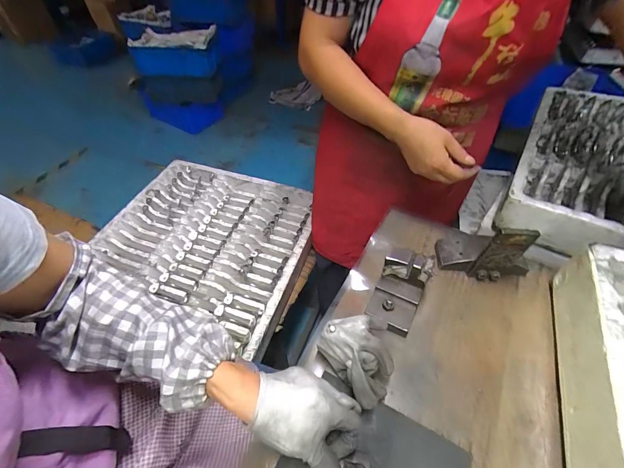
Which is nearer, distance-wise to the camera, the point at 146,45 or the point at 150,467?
the point at 150,467

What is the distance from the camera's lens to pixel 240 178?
39.38 inches

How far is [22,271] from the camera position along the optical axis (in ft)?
0.82

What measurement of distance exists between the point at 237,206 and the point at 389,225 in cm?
54.2

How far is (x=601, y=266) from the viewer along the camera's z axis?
0.39 m

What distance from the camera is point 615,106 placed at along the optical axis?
0.79 metres

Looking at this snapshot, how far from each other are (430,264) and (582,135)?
0.61 metres

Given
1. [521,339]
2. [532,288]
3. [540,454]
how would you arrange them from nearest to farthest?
1. [540,454]
2. [521,339]
3. [532,288]

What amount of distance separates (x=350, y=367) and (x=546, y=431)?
0.23m

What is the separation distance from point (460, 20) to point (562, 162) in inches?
16.87

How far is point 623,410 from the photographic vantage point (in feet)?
0.93

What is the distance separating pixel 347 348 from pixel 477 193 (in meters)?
0.70

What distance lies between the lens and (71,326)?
0.31 m

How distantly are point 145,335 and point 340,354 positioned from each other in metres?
0.21

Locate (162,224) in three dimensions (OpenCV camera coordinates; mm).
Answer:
(-438, -28, 897)

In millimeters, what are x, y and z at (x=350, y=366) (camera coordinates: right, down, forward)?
(45, 153, 353)

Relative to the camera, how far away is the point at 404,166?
0.57 meters

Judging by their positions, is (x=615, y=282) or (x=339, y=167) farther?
(x=339, y=167)

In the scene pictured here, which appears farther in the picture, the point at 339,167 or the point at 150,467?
the point at 339,167

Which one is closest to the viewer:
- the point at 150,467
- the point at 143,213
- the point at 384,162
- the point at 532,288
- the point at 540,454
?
the point at 540,454

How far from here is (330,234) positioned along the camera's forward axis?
2.682ft

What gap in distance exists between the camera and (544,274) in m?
0.49

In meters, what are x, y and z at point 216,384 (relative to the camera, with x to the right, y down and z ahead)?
(-0.093, 0.147, 0.297)
